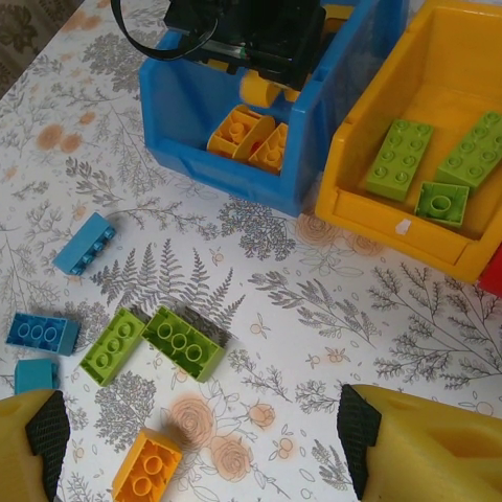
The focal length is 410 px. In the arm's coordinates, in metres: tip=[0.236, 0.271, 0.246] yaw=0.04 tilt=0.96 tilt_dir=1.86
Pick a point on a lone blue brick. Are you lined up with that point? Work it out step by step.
Lone blue brick: at (85, 244)
Going straight down, the gripper lands at: (311, 439)
Error right in the picture ≈ -0.182 m
Error up in the picture ≈ 0.175 m
Picture right, in the arm's axes = (cos(yaw), sin(yaw)) = (cos(0.04), sin(0.04)) = (0.999, 0.040)
Picture up, in the arm's axes = (-sin(yaw), cos(yaw)) = (-0.040, 0.999)
Move = error right × picture right + error up × picture up = -0.182 × (0.999, 0.040) + 0.175 × (-0.040, 0.999) = (-0.189, 0.168) m
Target = tip + move = (0.236, 0.271) + (-0.189, 0.168) = (0.047, 0.439) m
Length of the move = √((-0.189)² + 0.168²) = 0.253 m
Lined up (within 0.02 m)? 0.253 ≥ 0.02, so no
